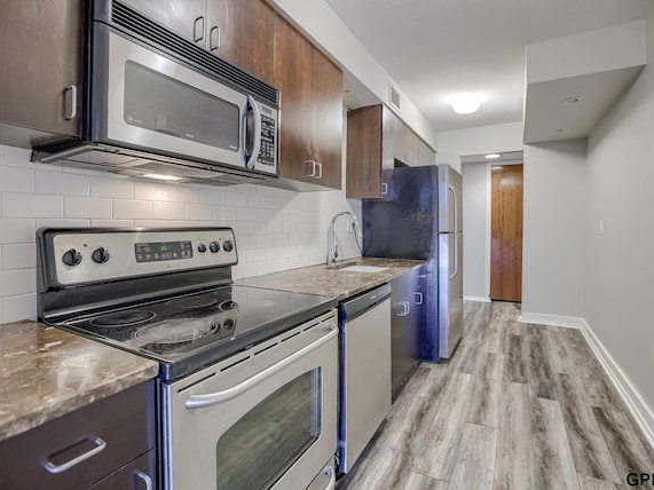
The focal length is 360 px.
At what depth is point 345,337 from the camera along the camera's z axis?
1.53 meters

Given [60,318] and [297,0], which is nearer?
[60,318]

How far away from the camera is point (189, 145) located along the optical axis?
116 cm

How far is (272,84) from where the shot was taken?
160 centimetres

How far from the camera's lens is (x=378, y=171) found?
2.81 metres

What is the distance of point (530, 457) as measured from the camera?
1.75 metres

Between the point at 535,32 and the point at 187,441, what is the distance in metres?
2.98

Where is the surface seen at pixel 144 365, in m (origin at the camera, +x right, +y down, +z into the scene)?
(-0.37, 0.24, 0.74)

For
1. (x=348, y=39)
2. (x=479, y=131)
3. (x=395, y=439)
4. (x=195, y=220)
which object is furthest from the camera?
(x=479, y=131)

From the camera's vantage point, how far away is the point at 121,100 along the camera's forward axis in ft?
3.19

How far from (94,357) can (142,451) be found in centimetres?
22

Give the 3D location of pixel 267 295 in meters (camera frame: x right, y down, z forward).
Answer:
(-0.24, 0.21, 1.48)

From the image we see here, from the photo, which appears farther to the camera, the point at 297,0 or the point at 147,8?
the point at 297,0

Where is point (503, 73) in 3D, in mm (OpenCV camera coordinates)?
(1499, -1453, 2995)

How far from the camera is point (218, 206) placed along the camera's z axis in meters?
1.75

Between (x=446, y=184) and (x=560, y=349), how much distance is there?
77.3 inches

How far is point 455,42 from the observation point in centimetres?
253

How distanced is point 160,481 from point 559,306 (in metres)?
4.54

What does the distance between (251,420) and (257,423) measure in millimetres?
31

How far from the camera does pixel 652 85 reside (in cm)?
202

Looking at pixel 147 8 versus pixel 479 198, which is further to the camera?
pixel 479 198

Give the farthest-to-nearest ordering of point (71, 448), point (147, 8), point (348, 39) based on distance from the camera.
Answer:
point (348, 39)
point (147, 8)
point (71, 448)

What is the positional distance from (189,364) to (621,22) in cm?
307
